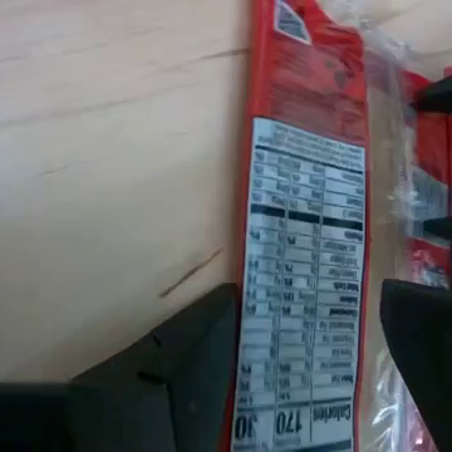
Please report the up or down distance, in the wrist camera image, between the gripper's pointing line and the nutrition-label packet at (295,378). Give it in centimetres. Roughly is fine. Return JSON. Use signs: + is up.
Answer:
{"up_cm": -2}
